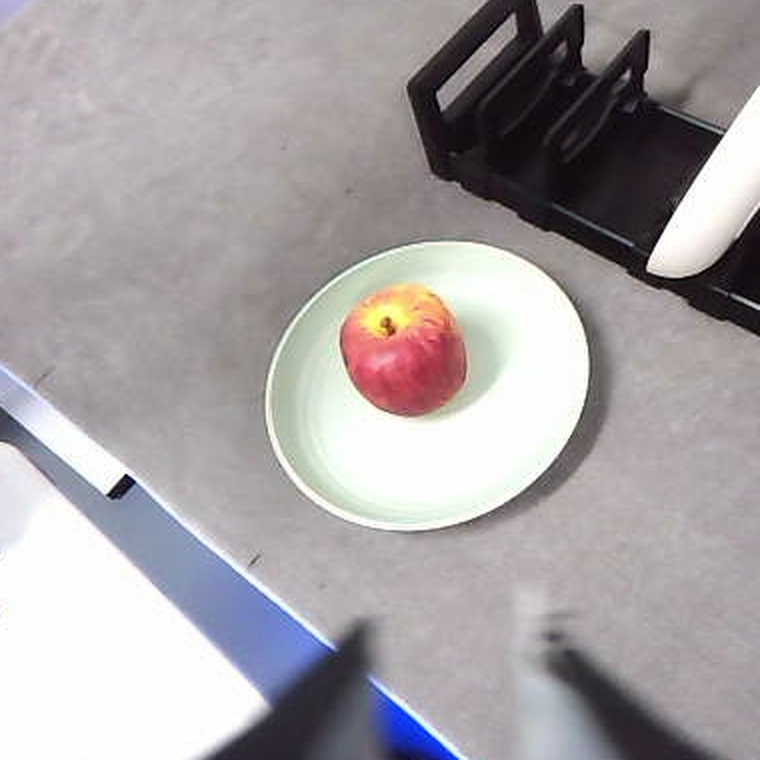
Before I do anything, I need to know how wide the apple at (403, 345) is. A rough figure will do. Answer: 0.07 metres.
